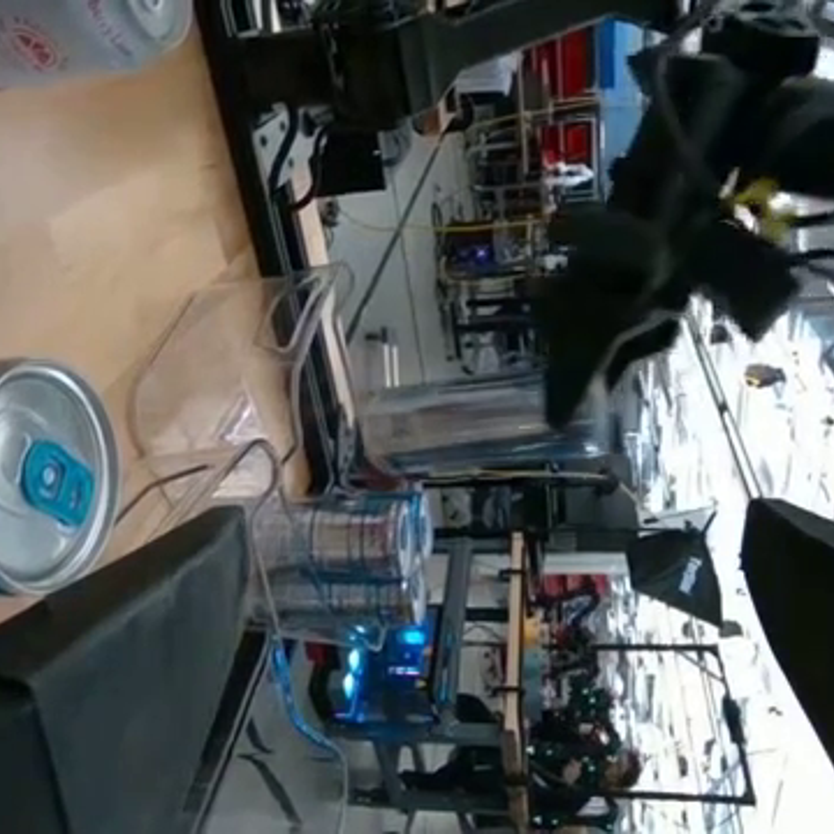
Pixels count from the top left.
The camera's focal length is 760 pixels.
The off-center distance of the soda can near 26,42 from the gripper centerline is 0.144 metres to the left.
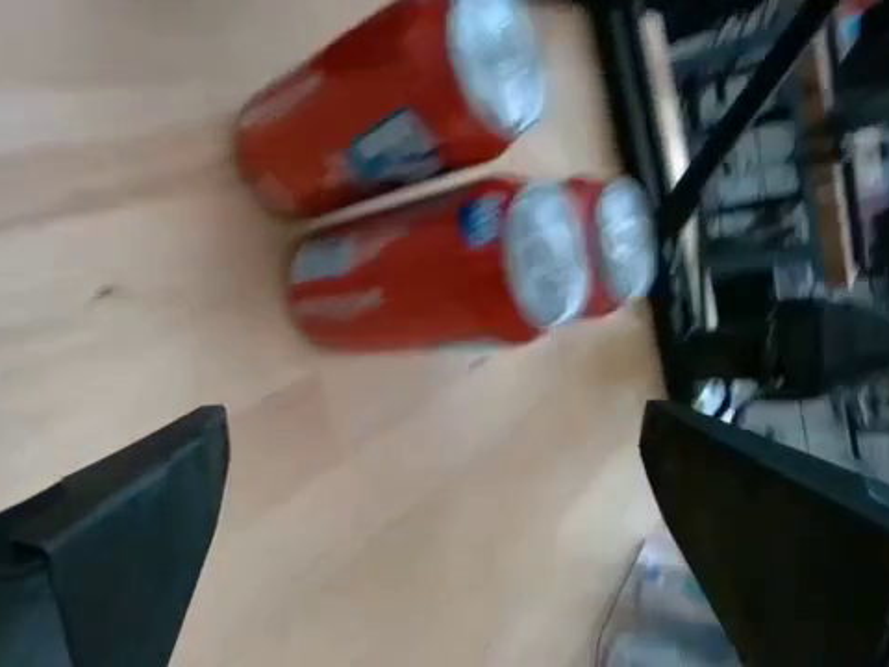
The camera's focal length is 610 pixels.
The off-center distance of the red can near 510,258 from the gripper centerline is 0.034 metres to the right.
